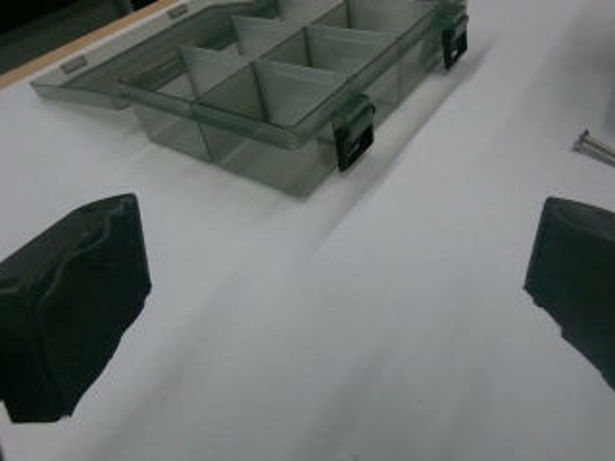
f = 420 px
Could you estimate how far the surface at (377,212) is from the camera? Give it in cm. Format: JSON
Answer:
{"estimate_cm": 19.4}
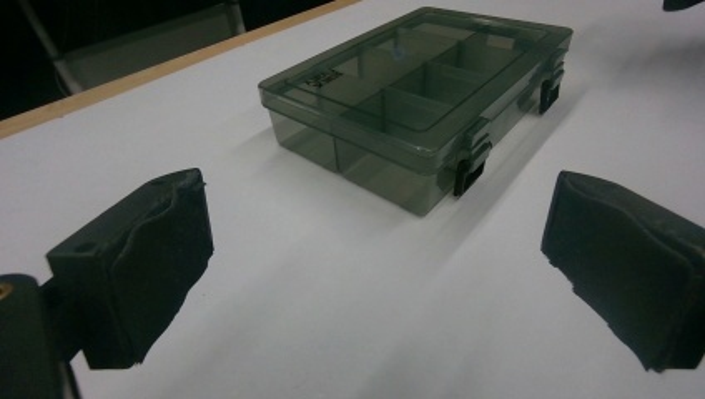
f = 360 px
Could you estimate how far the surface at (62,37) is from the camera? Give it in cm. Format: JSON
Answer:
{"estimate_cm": 130.8}
